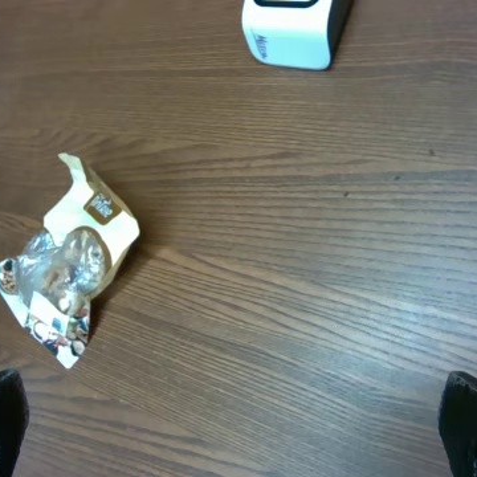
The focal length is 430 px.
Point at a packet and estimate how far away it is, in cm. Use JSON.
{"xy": [51, 280], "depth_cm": 46.0}
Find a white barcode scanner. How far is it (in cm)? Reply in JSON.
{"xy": [292, 27], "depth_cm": 39.6}
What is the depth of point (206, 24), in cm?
51.8
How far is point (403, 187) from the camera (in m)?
0.375
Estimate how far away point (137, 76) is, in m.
0.541
